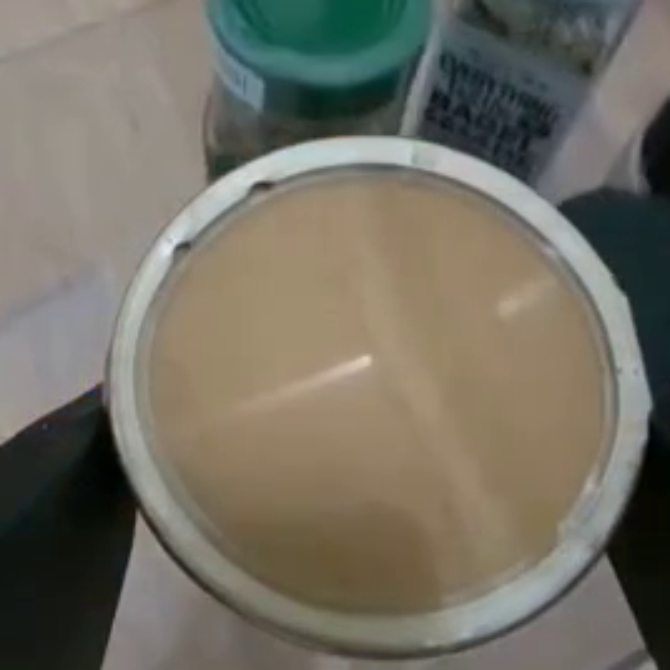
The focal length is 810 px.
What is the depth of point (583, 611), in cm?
21.9
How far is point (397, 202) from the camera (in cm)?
9.8
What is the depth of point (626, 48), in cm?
30.7
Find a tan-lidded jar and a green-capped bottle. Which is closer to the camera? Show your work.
Tan-lidded jar: at (370, 390), depth ≈ 9.1 cm
Green-capped bottle: at (317, 18), depth ≈ 15.7 cm
Compare the depths: 9.1 < 15.7
Answer: tan-lidded jar
